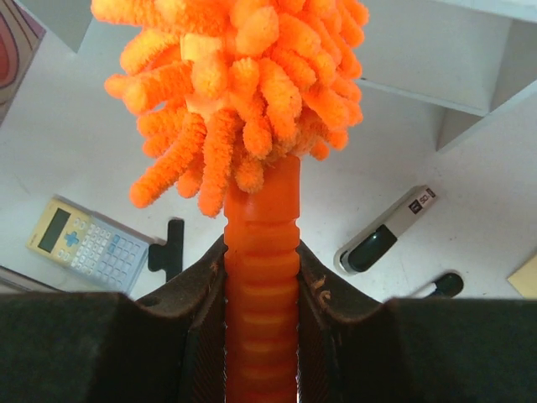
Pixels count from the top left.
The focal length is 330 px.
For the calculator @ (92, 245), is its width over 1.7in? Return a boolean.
True

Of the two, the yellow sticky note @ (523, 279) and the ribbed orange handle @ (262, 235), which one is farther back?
The yellow sticky note

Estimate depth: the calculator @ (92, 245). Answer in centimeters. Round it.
Approx. 44cm

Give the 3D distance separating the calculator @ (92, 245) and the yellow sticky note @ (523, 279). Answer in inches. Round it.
Approx. 22in

